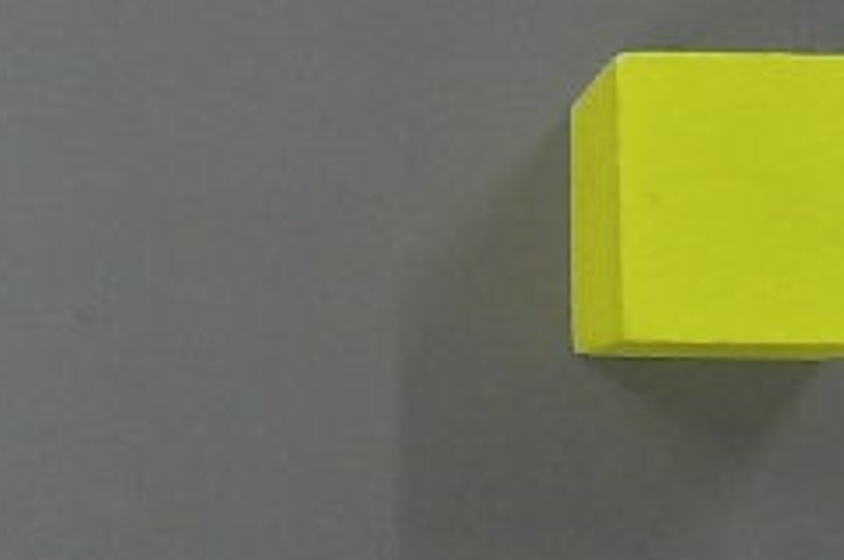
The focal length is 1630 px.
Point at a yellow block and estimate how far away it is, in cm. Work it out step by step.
Pixel: (754, 204)
Edges: (745, 54), (745, 358)
Span in pixels = 358 - 54 = 304 px
Real span: about 4.9 cm
Distance from the camera = focal length * real span / span in pixels = 1630 * 4.9 / 304 = 26.3 cm
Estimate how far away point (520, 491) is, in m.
0.30
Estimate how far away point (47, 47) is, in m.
0.32
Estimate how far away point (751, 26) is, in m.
0.32
